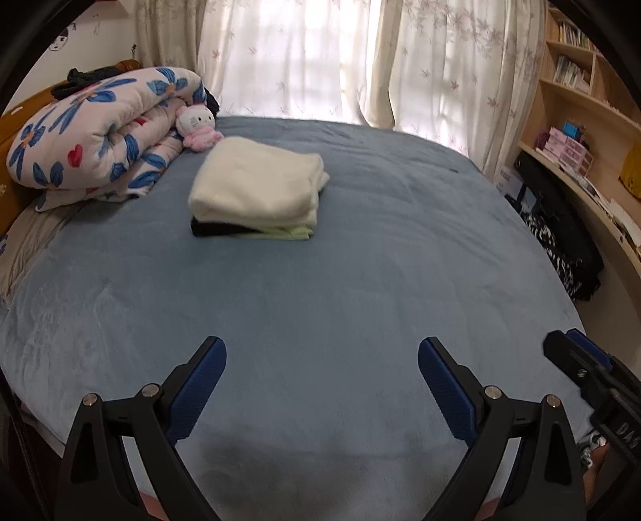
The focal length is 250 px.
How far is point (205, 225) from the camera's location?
1.611 feet

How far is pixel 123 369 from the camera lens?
0.31 m

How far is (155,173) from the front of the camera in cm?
65.9

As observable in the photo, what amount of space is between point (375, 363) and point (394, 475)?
7.57 inches

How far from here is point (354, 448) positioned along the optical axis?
0.29m

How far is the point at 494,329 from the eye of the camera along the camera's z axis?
442mm

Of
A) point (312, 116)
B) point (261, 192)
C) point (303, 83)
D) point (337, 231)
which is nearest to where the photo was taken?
point (261, 192)

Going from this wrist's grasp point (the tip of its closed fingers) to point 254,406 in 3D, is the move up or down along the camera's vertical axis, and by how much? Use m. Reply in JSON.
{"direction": "down", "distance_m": 0.163}

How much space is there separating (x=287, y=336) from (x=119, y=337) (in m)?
0.34

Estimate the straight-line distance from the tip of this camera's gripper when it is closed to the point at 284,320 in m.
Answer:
0.30

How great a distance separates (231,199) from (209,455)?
0.46 m

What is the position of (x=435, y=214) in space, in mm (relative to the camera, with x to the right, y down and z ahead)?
(358, -174, 685)

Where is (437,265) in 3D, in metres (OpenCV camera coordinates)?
(0.284, -0.014, 0.544)

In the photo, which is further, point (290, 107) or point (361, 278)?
point (290, 107)

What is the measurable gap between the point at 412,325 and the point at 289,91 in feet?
4.22

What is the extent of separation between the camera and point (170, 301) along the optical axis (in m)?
0.42

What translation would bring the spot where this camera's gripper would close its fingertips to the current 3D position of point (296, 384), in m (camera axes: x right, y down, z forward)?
(-0.033, 0.136, 0.215)

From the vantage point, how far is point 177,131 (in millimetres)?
758

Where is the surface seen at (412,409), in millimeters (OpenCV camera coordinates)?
(149, 222, 332)

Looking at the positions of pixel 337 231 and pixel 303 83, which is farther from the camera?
pixel 303 83

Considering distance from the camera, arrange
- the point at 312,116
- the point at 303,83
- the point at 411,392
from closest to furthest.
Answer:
the point at 411,392, the point at 303,83, the point at 312,116

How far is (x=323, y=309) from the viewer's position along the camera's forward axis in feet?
1.45

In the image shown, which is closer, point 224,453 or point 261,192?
point 224,453

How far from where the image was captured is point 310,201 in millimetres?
478

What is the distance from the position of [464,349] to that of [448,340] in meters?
0.04

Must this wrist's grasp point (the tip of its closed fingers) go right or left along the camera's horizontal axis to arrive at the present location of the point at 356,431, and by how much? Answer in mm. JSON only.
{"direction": "right", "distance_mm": 56}

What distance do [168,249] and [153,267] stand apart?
0.194 ft
